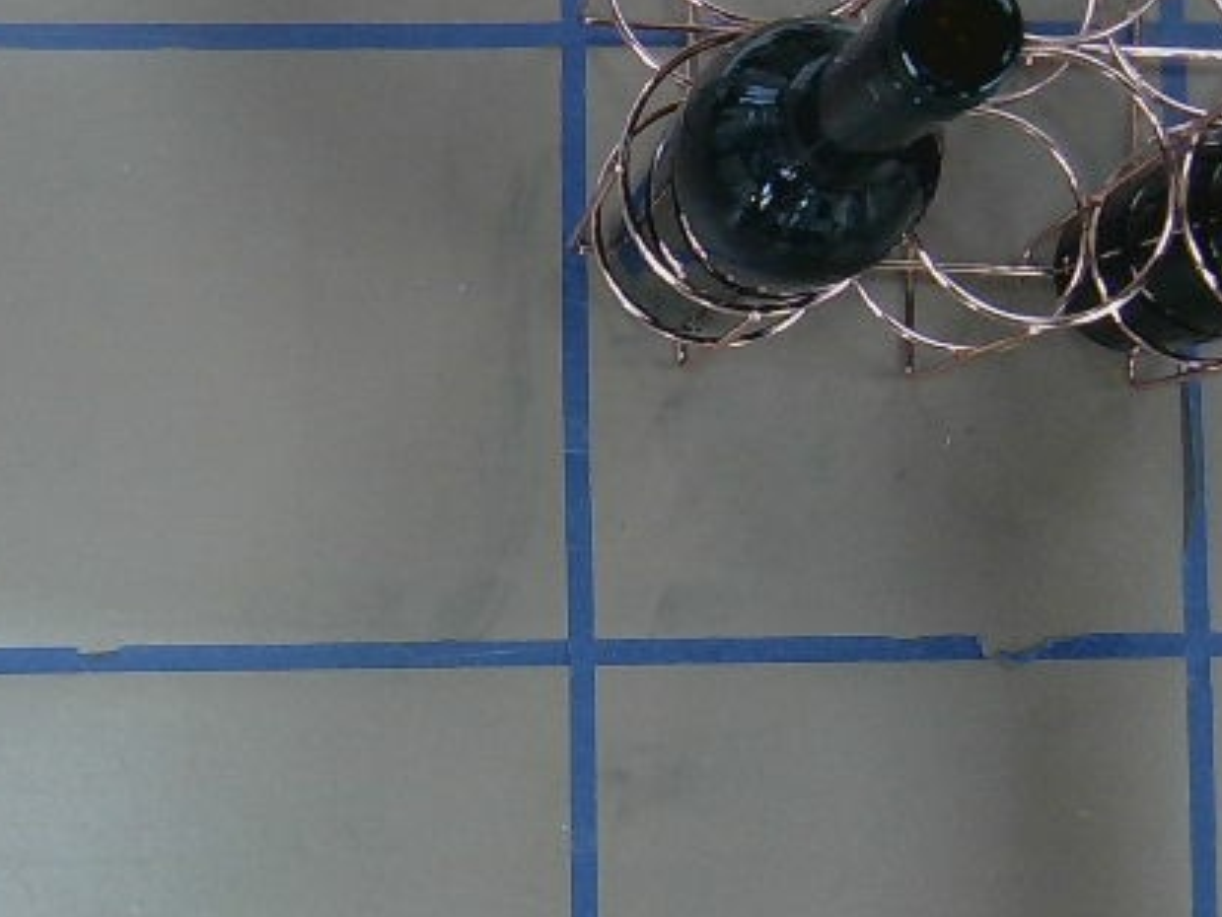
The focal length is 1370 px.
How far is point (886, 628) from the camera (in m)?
0.523
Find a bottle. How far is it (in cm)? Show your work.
Location: (791, 176)
Edge pixels: (717, 68), (914, 223)
Size in the image = sqrt((914 - 717)^2 + (223 - 68)^2) = 251 px
True size ≈ 6.6 cm
Distance from the camera = focal length * true size / size in the image = 1370 * 6.6 / 251 = 36.0 cm
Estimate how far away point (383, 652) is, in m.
0.518
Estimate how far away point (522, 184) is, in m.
0.526
